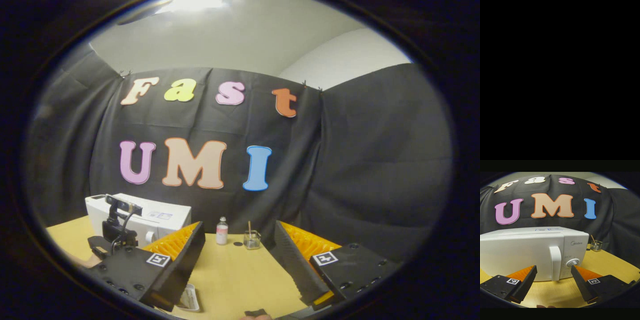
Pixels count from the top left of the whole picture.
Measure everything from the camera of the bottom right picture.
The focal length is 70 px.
Operator: Checking: how far is the shut microwave seen at 511,253 from my camera right now?
Robot: Roughly 14.5 cm.
Operator: From the viewpoint of this shot, is the spot at 506,246 under 7 cm away?
Robot: No.
Operator: How far is the shut microwave seen at 511,253 to the spot at 525,262?
Robot: Roughly 4.7 cm.
